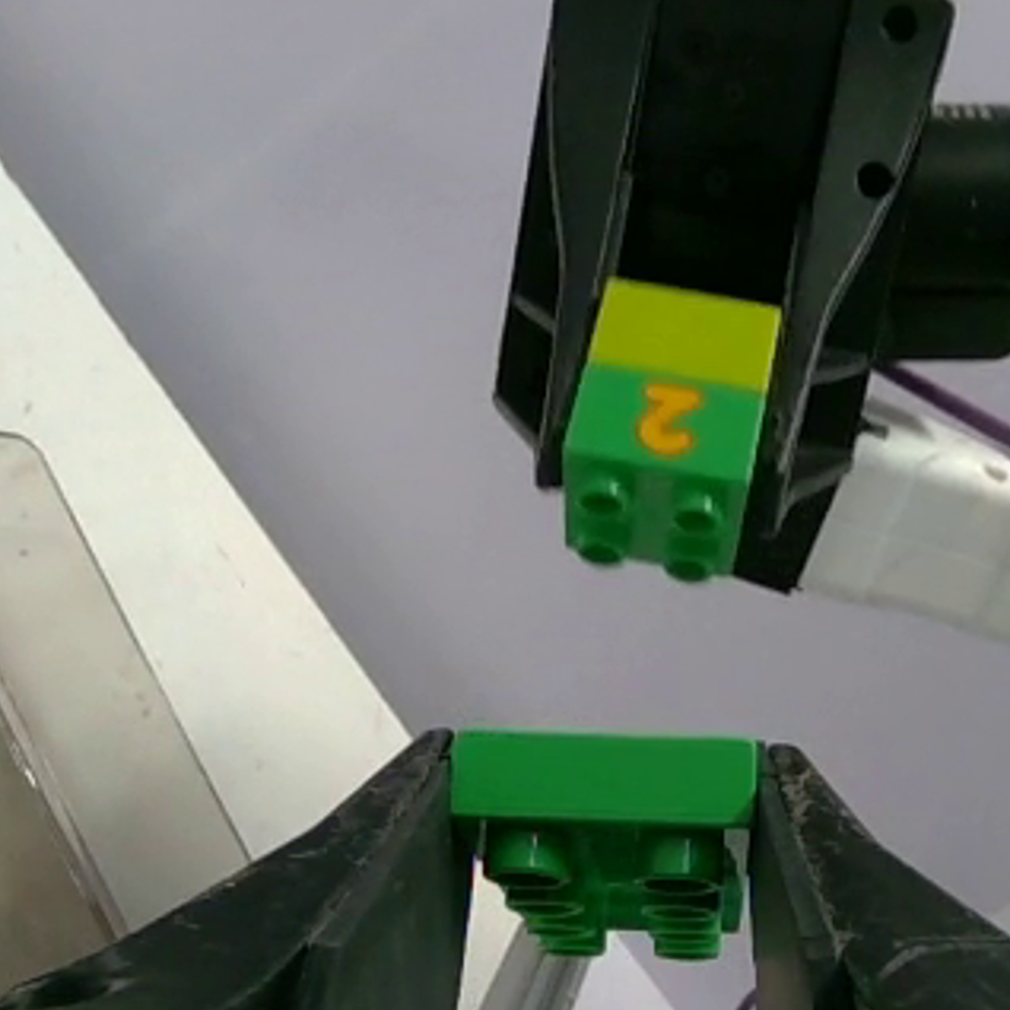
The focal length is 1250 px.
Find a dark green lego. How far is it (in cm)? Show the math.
Pixel: (598, 827)
Edges: (476, 841), (730, 849)
Span in pixels = sqrt((730 - 476)**2 + (849 - 841)**2) = 254 px
Actual span ~ 2.6 cm
Distance from the camera = focal length * actual span / span in pixels = 1250 * 2.6 / 254 = 12.8 cm
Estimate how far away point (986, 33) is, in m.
0.636
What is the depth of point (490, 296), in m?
0.723
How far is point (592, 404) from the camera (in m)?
0.210
